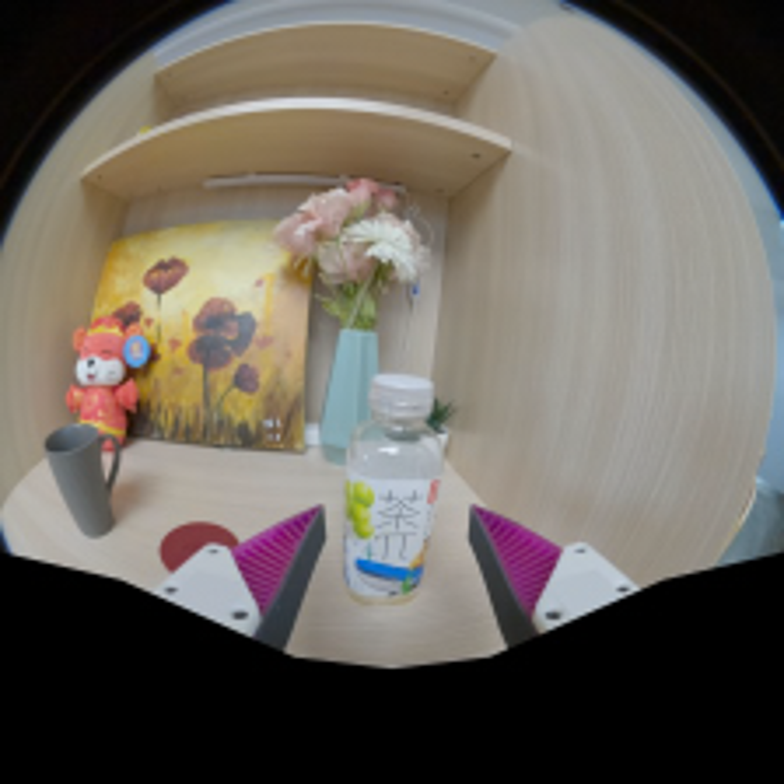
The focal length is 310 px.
Is a finger opening of 9 cm wide enough for the white bottle? Format: JSON
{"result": true}

camera frame: the location of the white bottle located at [393, 460] relative to the blue vase located at [355, 362], as left/right, up/down, forward/back distances? I need it in cm. Use signs: + is right and down and forward. Format: JSON
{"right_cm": 5.2, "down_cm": 8.0, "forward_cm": -24.1}

